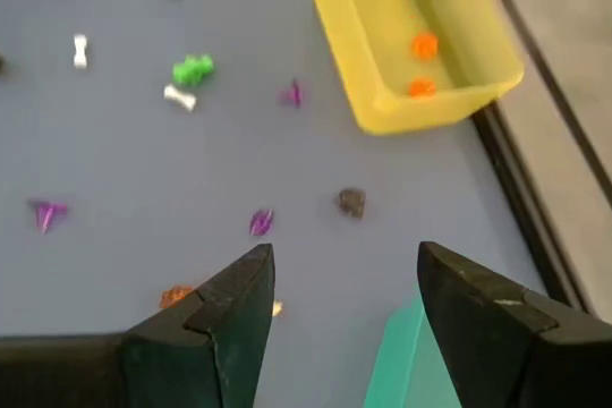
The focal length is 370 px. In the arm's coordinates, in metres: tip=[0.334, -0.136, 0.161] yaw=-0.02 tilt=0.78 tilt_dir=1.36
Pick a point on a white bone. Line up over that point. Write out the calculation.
White bone: at (173, 95)
Where the gripper would land: (281, 319)
Error right in the image ~ -0.093 m
Error up in the image ~ 0.166 m
Image right, in the arm's axes = (cos(yaw), sin(yaw)) = (cos(-0.02), sin(-0.02)) = (1.000, -0.020)
Image up, in the arm's axes = (-sin(yaw), cos(yaw)) = (0.020, 1.000)
Move = error right * image right + error up * image up = -0.093 * (1.000, -0.020) + 0.166 * (0.020, 1.000) = (-0.090, 0.168) m
New position = tip + move = (0.334, -0.136) + (-0.090, 0.168) = (0.244, 0.032) m
Distance to move = sqrt((-0.090)**2 + 0.168**2) = 0.191 m
Lined up before the move (within 0.02 m)? 0.191 >= 0.02, so no
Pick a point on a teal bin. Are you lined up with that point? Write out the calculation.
Teal bin: at (400, 384)
Where the gripper would land: (281, 319)
Error right in the image ~ 0.063 m
Error up in the image ~ -0.040 m
Image right, in the arm's axes = (cos(yaw), sin(yaw)) = (cos(-0.02), sin(-0.02)) = (1.000, -0.020)
Image up, in the arm's axes = (-sin(yaw), cos(yaw)) = (0.020, 1.000)
Move = error right * image right + error up * image up = 0.063 * (1.000, -0.020) + (-0.040) * (0.020, 1.000) = (0.062, -0.041) m
New position = tip + move = (0.334, -0.136) + (0.062, -0.041) = (0.396, -0.177) m
Distance to move = sqrt(0.062**2 + (-0.041)**2) = 0.074 m
Lined up (within 0.02 m)? 0.074 >= 0.02, so no
